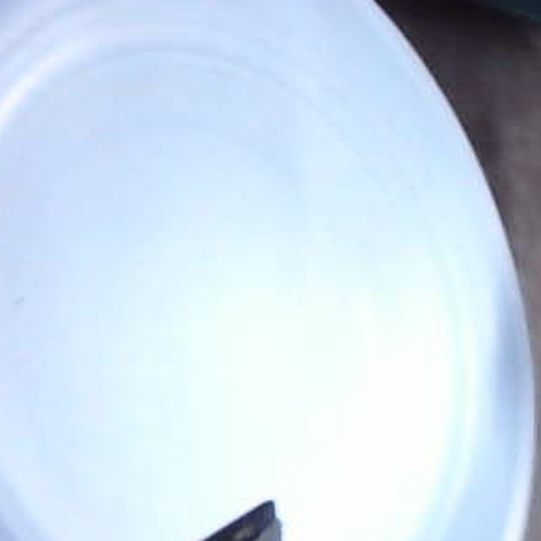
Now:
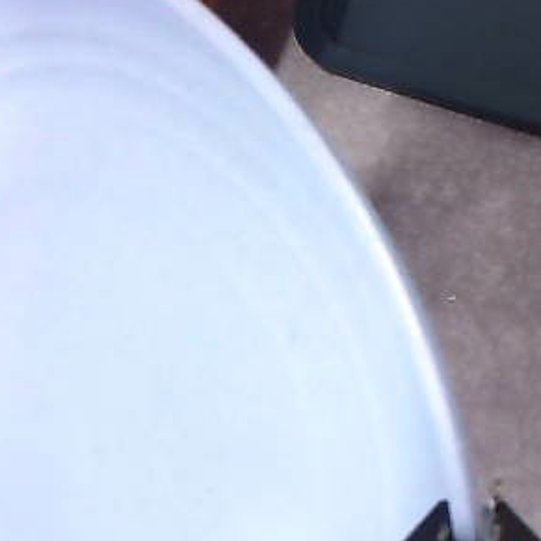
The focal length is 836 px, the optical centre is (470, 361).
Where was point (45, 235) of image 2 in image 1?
out of view
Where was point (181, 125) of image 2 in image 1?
out of view
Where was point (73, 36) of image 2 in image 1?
out of view
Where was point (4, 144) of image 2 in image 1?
out of view
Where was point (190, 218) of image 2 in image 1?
out of view
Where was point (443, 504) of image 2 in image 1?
on the gripper
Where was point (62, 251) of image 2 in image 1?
out of view
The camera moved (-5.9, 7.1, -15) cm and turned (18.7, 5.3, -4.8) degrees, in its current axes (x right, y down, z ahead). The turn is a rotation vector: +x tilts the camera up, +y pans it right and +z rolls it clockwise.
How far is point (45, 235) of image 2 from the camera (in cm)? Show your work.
In image 1: out of view, so can't triangulate
Estimated depth ≈ 17.2 cm
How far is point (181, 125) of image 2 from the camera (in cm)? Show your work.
In image 1: out of view, so can't triangulate
Estimated depth ≈ 14.8 cm
